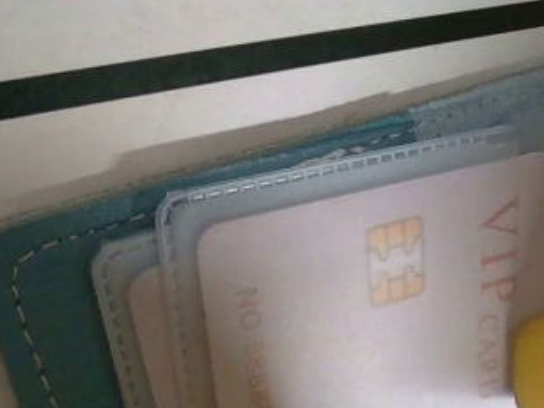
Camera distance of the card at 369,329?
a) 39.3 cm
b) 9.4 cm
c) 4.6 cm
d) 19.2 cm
b)
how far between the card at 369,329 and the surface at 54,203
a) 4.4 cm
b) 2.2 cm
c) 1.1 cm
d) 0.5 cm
a)
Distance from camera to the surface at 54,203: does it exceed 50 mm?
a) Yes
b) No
a)
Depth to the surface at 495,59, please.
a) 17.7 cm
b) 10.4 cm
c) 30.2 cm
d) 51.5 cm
b)
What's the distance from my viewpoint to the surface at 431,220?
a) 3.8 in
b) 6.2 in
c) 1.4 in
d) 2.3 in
a)
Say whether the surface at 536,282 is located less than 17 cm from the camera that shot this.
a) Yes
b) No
a)
